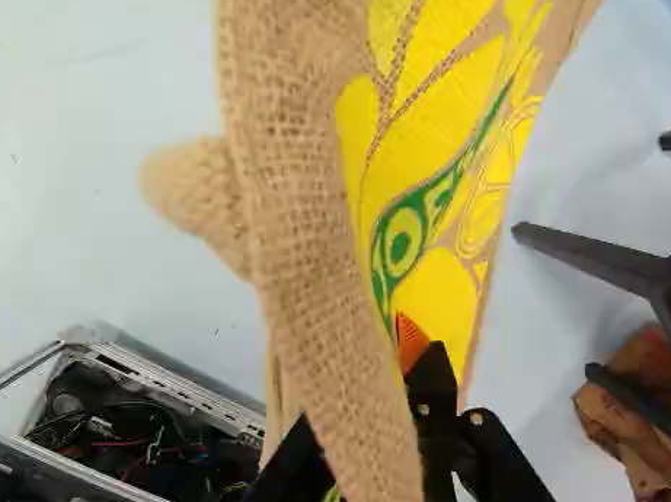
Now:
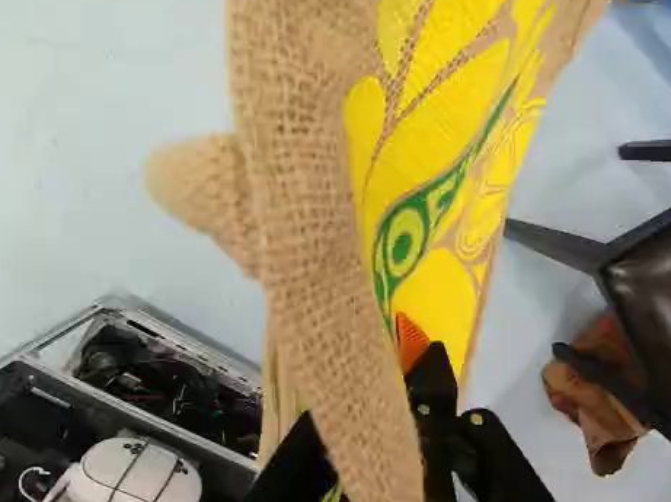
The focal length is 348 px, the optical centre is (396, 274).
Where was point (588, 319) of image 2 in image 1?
[626, 336]
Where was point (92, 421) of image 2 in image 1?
[40, 489]
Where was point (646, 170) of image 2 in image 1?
out of view
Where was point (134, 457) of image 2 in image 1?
out of view
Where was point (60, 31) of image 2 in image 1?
[13, 33]
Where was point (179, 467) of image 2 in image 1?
out of view
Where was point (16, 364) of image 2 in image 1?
out of view
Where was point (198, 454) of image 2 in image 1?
out of view
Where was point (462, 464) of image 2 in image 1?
on the gripper
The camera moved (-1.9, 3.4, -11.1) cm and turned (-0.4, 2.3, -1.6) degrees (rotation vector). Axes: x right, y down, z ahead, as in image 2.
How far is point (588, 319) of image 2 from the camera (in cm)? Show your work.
Same point in image 1: (626, 336)
Lens distortion: small
With the camera's turn undone = (626, 336) rotated by (0.4, -2.3, 1.6) degrees = (604, 338)
Shift in y = 338 - 319 = 19 px
Pixels from centre = 338 - 274 = 64 px
Depth = (focal length * move down - pixels from centre * move ahead) / shift = (348 * 3.4 - 64 * (-11.1)) / 19 = (1183.2 - (-710.4)) / 19 = 1893.6 / 19 = 99.7 cm
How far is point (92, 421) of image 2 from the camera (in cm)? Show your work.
Same point in image 1: (40, 489)
Lens distortion: too large to triangulate
Estimated depth ~ 51.6 cm
